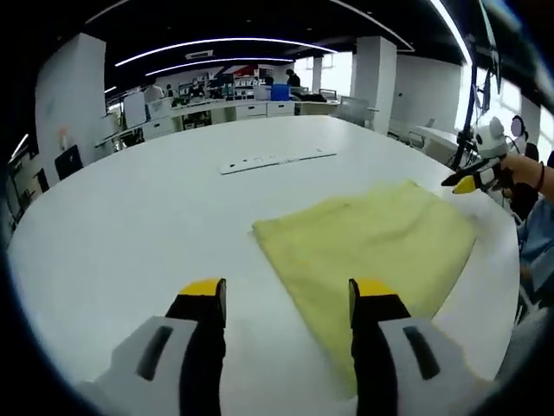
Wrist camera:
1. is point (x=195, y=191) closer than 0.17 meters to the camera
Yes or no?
no
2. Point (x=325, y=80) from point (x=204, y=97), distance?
~4.07 meters
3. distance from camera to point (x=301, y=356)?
~0.10 meters
